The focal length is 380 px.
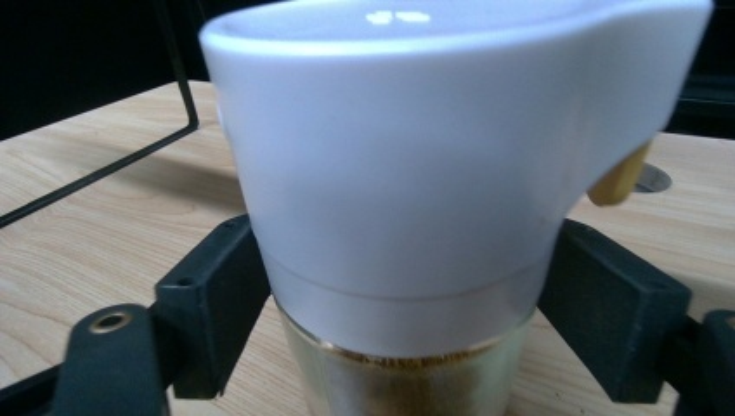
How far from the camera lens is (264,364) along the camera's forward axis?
118mm

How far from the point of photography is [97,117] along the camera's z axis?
314 millimetres

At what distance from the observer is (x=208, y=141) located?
259 millimetres

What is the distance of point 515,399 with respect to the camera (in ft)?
0.347

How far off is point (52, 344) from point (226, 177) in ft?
0.367

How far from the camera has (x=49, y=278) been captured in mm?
151

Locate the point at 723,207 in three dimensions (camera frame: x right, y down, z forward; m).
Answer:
(0.165, 0.000, 0.174)

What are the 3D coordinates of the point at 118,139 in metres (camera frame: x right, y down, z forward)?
(-0.178, -0.049, 0.268)

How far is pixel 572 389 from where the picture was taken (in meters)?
0.106

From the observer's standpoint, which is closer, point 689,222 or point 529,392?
point 529,392

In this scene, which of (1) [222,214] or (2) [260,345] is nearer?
(2) [260,345]

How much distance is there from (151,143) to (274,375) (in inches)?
8.42

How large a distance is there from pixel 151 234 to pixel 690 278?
222 millimetres

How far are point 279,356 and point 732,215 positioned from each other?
20.2 centimetres

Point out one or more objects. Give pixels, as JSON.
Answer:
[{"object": "white-lidded jar", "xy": [416, 200]}]

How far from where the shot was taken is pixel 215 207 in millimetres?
190

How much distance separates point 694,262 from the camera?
145 millimetres
